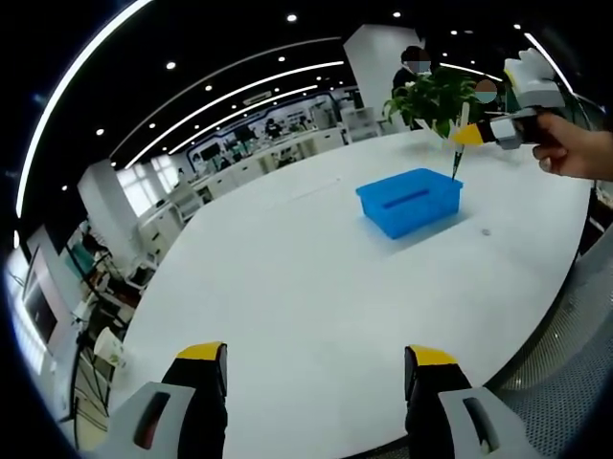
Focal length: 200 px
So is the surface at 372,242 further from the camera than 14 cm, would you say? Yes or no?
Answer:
yes
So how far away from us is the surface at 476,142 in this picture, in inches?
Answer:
roughly 6.4 in
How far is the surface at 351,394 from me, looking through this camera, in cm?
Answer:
roughly 14.7 cm
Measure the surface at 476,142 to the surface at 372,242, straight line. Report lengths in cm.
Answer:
roughly 21.7 cm
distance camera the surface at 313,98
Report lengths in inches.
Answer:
roughly 170.1 in
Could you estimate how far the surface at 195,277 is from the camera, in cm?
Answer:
roughly 39.7 cm
